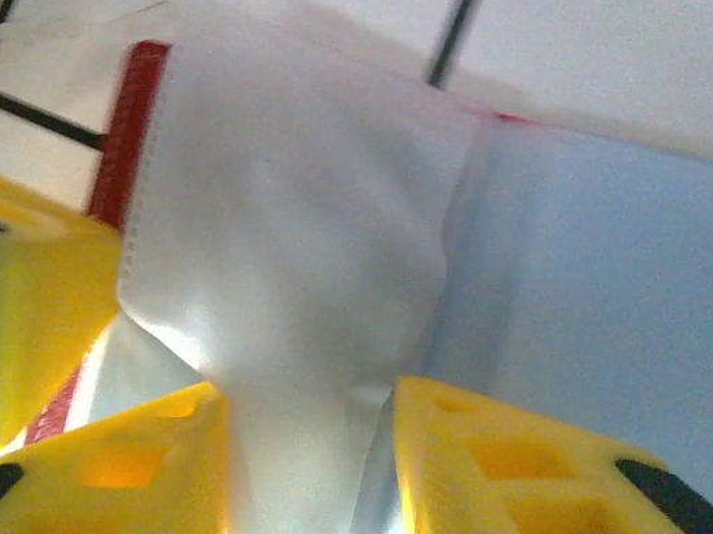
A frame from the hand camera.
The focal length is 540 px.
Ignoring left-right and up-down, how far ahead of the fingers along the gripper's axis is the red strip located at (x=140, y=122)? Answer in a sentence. That'd be 1.8 in.
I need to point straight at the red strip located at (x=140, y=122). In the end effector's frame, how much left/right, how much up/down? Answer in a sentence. It's 1.5 in to the left and 1.4 in up in the gripper's frame.
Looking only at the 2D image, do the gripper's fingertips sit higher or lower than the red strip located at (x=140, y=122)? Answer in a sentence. The gripper's fingertips are lower in the 2D image.
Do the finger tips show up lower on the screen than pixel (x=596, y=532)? No.
